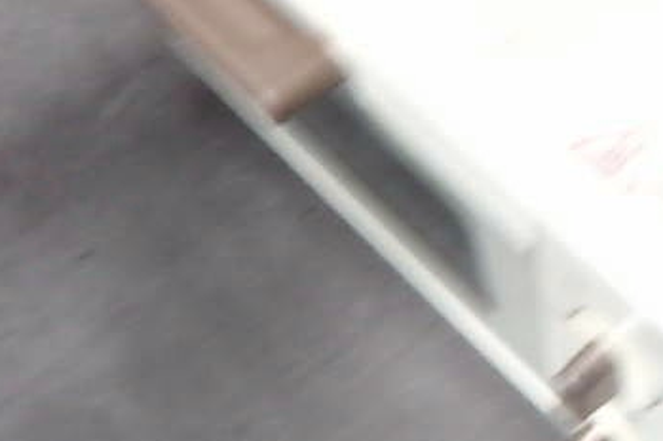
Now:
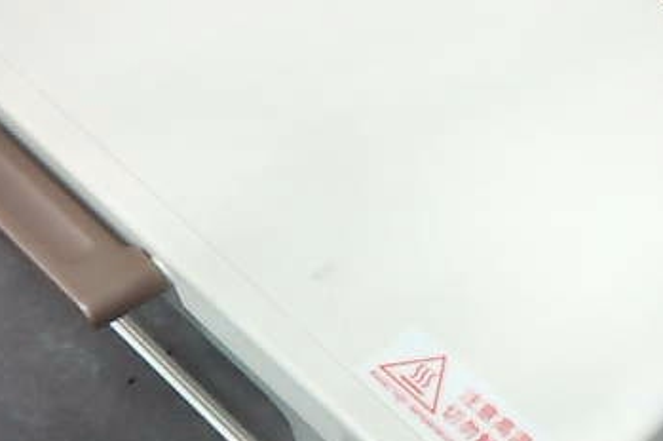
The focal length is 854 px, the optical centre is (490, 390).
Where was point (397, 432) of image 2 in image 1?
[593, 218]
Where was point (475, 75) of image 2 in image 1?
out of view
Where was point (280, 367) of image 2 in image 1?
[463, 155]
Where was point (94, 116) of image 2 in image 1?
out of view
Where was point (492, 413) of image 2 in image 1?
out of view
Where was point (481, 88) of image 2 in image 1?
out of view
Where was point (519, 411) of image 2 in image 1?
out of view
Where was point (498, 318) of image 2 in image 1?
out of view
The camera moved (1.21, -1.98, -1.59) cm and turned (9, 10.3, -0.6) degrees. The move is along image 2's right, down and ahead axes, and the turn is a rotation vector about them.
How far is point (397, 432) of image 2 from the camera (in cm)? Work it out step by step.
Match in image 1: (593, 218)
Lens distortion: small
Corrected for the turn = (593, 218) rotated by (-9, -10.3, 0.6) degrees = (439, 356)
Parallax in y = 356 − 432 = -76 px
Pixels from centre = 356 − 390 = -34 px
Depth = (focal length × move down − pixels from centre × move ahead) ÷ parallax = (854 × (-1.98) − (-34) × (-1.59)) ÷ (-76) = (-1690.92 − 54.06) ÷ (-76) = -1744.98 ÷ (-76) = 23.0 cm
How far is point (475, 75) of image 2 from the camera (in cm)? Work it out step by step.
Match in image 1: out of view, so can't triangulate
Depth by eye ≈ 28.9 cm
